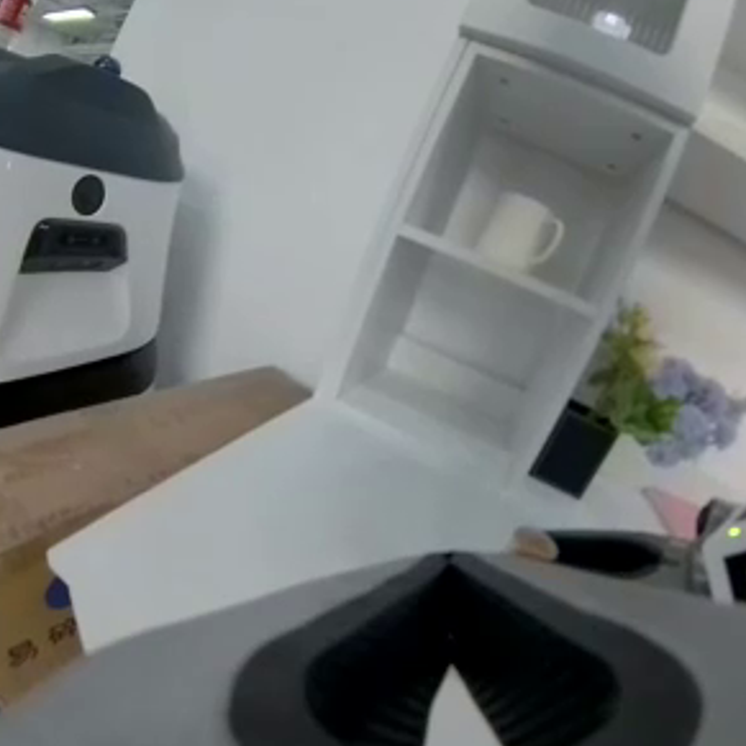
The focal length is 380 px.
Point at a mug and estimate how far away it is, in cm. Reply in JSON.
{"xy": [511, 239], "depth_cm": 47.5}
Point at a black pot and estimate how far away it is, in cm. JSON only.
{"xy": [580, 444], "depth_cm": 53.0}
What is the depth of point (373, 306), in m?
0.487
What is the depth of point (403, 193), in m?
0.437
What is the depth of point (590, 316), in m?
0.440
